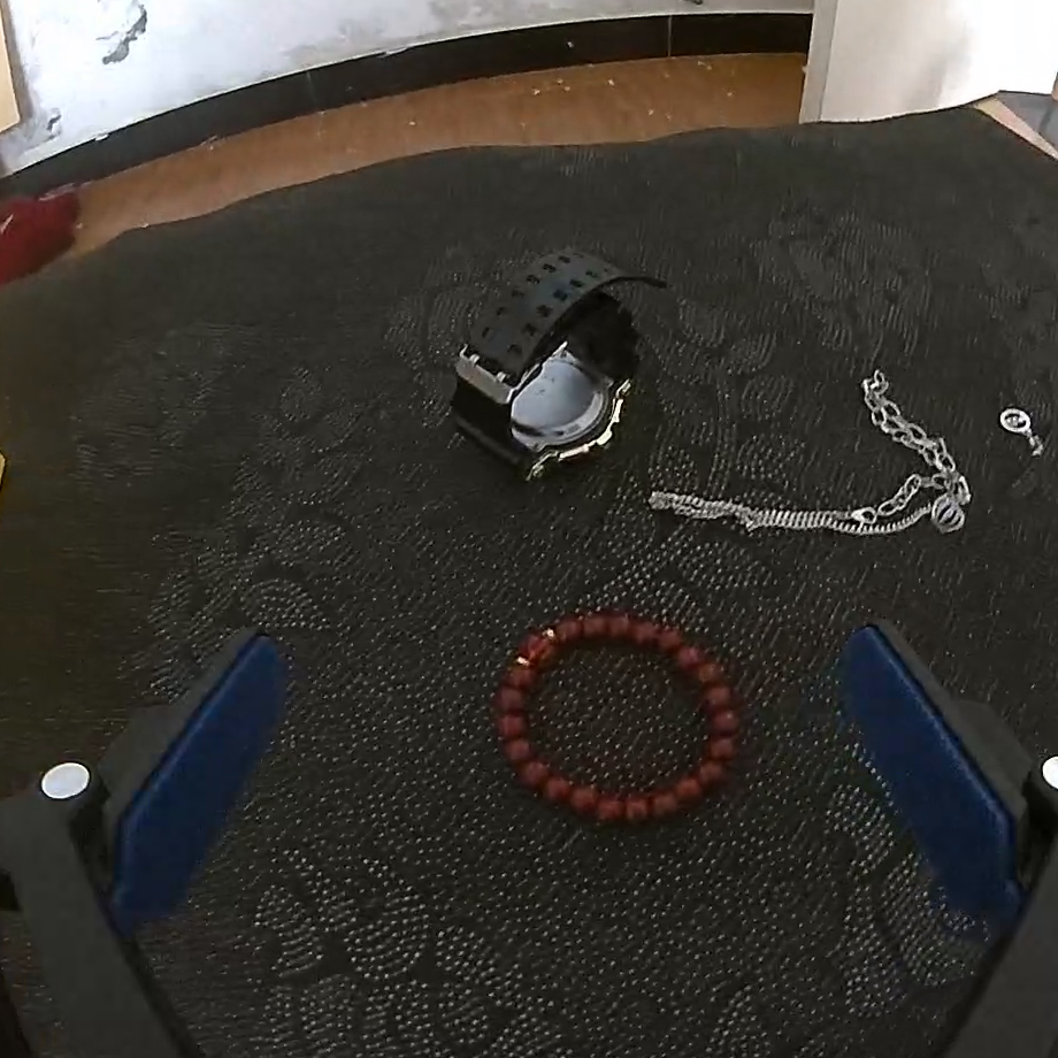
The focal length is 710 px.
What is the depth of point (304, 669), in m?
0.203
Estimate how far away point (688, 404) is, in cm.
26.0
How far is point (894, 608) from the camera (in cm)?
20.4
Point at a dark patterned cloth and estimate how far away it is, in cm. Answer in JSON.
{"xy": [418, 971], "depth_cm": 14.7}
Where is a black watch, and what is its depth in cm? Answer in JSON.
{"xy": [558, 415], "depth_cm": 23.8}
